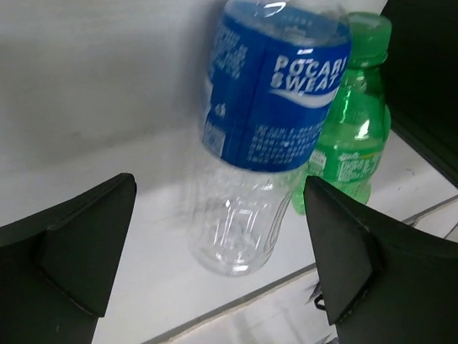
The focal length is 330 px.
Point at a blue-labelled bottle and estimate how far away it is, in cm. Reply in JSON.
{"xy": [281, 52], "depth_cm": 13.0}
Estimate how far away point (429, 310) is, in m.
0.057
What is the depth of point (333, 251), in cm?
10.5
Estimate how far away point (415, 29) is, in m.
0.197
